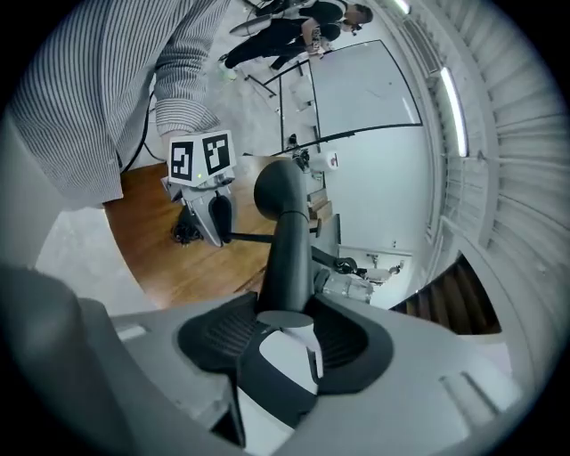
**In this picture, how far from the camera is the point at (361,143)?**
Roughly 259 cm.

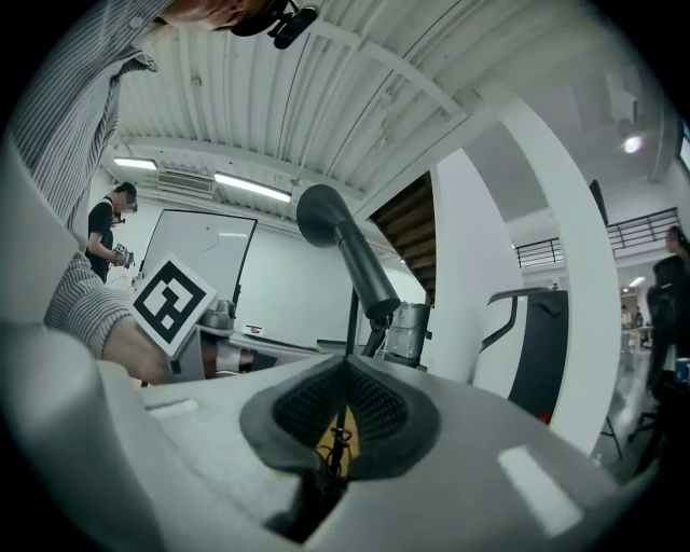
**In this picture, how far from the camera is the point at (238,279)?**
Roughly 117 cm.

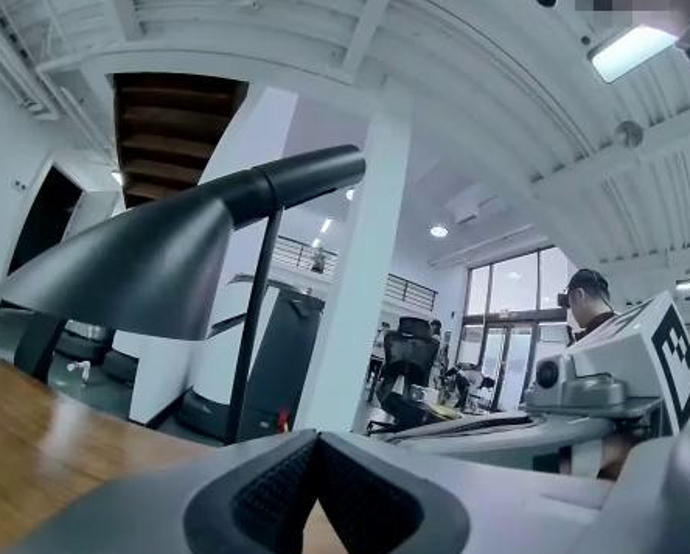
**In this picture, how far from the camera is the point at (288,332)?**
Roughly 135 cm.

